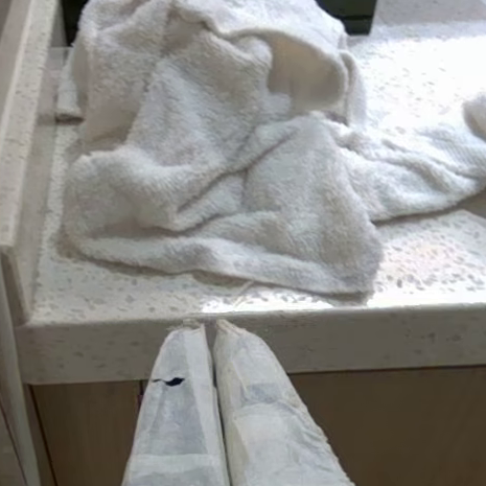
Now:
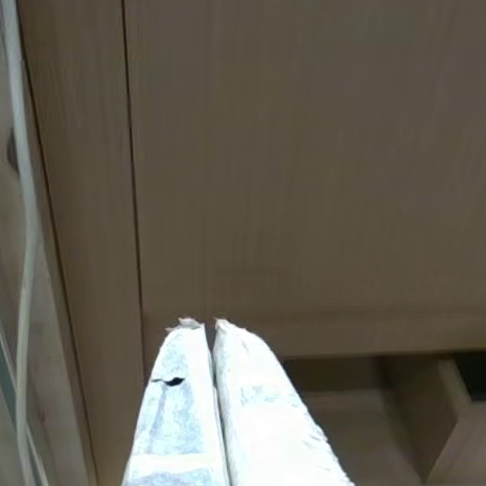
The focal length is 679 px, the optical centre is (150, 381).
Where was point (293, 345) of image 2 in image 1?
out of view
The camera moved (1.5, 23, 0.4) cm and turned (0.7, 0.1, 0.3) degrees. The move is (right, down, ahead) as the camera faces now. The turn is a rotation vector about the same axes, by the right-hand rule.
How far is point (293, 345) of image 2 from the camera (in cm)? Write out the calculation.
Same point in image 1: out of view, so can't triangulate
Depth by eye ≈ 59.9 cm
